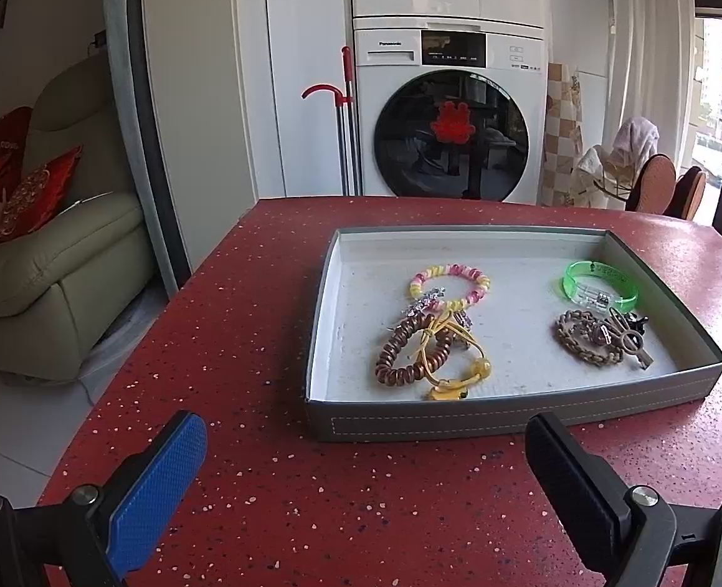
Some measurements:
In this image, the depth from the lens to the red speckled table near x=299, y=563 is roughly 14.7 cm.
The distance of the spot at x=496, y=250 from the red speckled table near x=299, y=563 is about 31.8 cm.
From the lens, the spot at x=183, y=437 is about 9.0 cm away.
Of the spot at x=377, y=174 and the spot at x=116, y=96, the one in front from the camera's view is the spot at x=116, y=96.
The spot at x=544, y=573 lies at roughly 12.9 cm from the camera.
